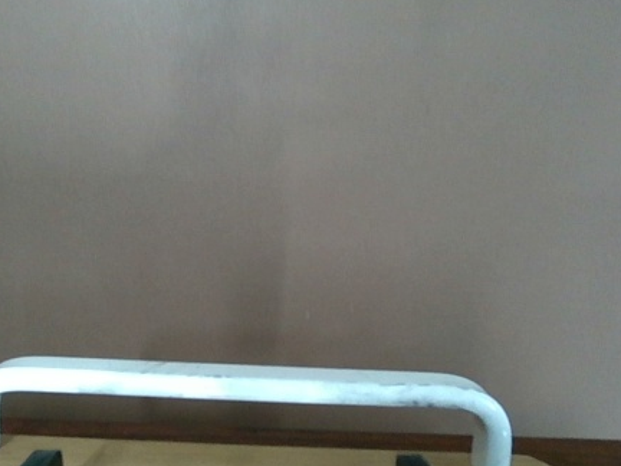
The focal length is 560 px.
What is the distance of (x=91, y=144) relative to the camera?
11.31 inches

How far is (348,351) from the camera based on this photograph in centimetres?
31.4

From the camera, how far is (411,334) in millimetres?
315

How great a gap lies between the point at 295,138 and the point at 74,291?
0.483ft

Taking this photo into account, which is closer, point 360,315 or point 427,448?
point 427,448

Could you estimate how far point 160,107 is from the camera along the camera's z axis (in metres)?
0.29

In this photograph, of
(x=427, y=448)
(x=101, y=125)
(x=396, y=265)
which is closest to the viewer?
(x=427, y=448)

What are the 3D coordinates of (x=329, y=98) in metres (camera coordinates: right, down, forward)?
(0.009, -0.068, 0.292)

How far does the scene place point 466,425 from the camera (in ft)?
1.06

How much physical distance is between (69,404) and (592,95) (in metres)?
0.33

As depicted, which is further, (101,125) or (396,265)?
(396,265)

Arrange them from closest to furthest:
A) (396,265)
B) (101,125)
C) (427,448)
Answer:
(427,448)
(101,125)
(396,265)

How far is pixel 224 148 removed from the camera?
0.960ft

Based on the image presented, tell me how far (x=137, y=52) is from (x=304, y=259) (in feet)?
0.45

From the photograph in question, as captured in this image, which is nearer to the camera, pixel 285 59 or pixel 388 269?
pixel 285 59

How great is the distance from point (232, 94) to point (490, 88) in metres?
0.13

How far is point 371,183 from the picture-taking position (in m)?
0.30

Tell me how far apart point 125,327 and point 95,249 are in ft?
0.15

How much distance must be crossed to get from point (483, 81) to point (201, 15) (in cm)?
14.6

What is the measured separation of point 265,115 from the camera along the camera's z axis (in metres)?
0.29

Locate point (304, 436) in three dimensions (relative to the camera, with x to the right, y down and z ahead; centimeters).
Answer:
(-0.3, 8.3, 22.2)

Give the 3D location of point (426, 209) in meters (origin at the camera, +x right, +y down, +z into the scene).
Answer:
(0.061, -0.012, 0.305)

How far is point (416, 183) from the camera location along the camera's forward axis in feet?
0.99
